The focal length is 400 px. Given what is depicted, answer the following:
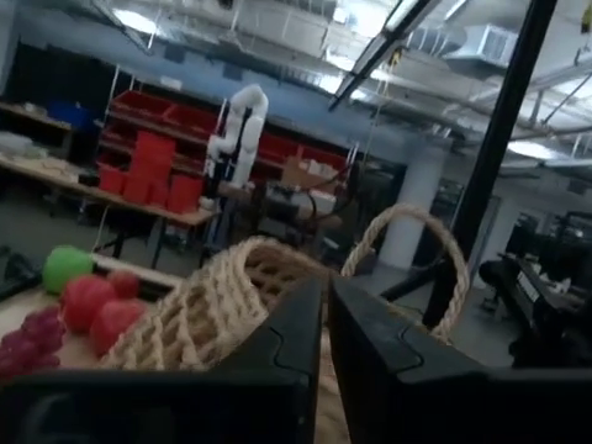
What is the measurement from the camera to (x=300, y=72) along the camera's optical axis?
472.0 centimetres

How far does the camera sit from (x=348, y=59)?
452.9 cm

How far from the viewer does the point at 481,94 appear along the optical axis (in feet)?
14.62

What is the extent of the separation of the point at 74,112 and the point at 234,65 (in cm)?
185.0

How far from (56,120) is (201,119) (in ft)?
5.29

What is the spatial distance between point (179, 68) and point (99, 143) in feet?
4.10

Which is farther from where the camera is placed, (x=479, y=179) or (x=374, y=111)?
(x=374, y=111)

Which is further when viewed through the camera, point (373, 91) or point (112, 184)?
point (373, 91)

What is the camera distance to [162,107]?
14.065 ft

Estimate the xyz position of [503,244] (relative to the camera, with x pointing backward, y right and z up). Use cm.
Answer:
(-482.1, 250.6, -27.6)

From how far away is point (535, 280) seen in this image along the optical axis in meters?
0.94

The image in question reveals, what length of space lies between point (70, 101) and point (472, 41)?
4.24 m

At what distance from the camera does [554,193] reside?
485.8 cm

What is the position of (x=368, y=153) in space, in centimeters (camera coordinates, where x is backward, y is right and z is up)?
(-482.7, 86.5, 82.3)

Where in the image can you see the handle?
(456,263)

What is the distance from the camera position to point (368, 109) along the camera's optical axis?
15.843 feet

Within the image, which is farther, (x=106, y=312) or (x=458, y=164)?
(x=458, y=164)

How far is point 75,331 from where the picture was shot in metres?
0.57
